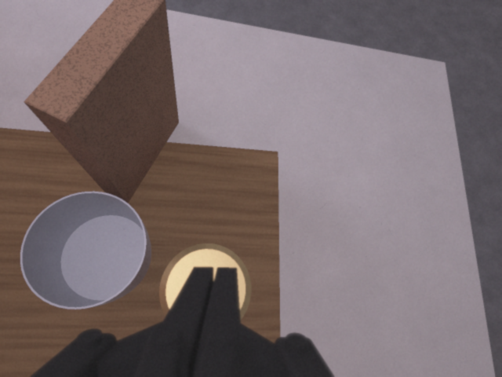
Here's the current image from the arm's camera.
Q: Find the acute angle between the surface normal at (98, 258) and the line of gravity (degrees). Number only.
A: 0
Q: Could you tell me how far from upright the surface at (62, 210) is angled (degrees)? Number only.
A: 2
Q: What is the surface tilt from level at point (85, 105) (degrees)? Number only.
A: 89
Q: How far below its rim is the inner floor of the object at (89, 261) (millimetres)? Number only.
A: 59
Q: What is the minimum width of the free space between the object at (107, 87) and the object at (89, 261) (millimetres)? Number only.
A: 10
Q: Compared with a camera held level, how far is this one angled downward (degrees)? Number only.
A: 69
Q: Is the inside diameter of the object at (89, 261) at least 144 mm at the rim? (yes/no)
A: no
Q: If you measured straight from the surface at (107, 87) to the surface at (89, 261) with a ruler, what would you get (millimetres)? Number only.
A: 175
